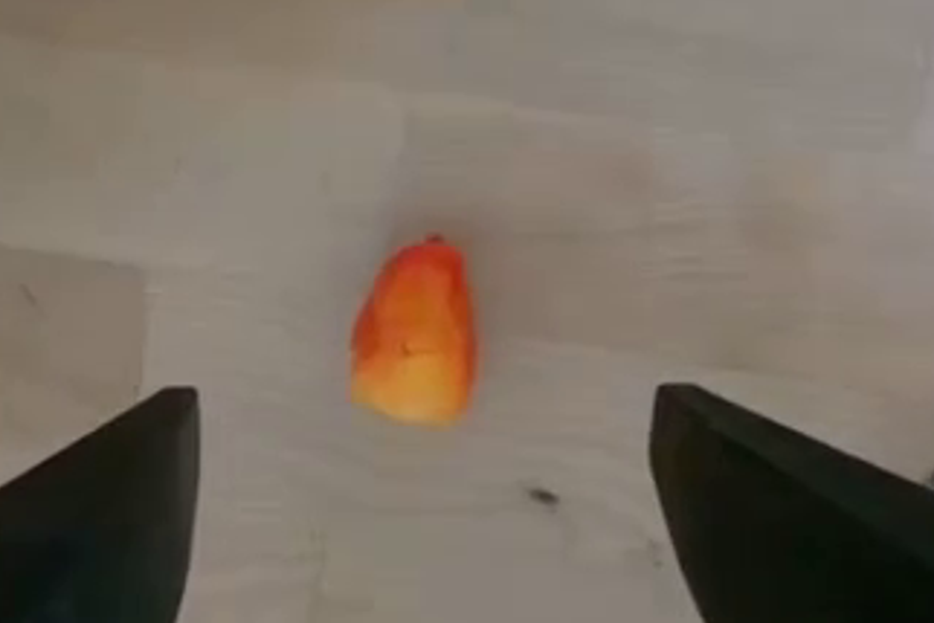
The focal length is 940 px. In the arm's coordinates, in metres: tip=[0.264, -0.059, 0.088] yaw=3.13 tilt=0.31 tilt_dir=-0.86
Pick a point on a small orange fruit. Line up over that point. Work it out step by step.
Small orange fruit: at (416, 334)
Where the gripper would land: (467, 310)
Gap right in the picture ~ -0.009 m
Gap up in the picture ~ -0.003 m
Picture right, in the arm's axes = (cos(yaw), sin(yaw)) = (cos(3.13), sin(3.13)) = (-1.000, 0.012)
Picture up, in the arm's axes = (-sin(yaw), cos(yaw)) = (-0.012, -1.000)
Move = gap right * picture right + gap up * picture up = -0.009 * (-1.000, 0.012) + (-0.003) * (-0.012, -1.000) = (0.009, 0.003) m
Goal = tip + move = (0.264, -0.059) + (0.009, 0.003) = (0.273, -0.056) m
Distance to move = sqrt(0.009**2 + 0.003**2) = 0.009 m
Lined up before moving (within 0.02 m)? 0.009 < 0.02, so yes
